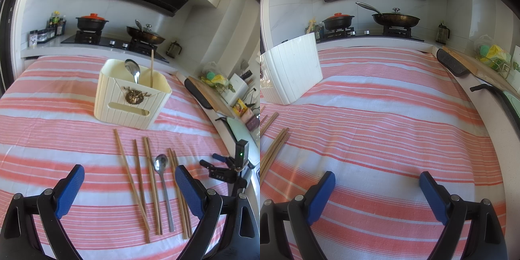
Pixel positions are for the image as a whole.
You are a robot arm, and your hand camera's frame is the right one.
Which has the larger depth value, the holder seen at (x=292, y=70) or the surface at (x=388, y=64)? surface at (x=388, y=64)
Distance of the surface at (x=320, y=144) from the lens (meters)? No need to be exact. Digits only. 0.13
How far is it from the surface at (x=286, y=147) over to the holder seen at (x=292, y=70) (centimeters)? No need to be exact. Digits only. 15
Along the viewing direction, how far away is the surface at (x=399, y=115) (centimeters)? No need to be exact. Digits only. 17
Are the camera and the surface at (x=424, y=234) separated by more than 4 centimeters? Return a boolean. True
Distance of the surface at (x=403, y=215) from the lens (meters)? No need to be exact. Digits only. 0.09
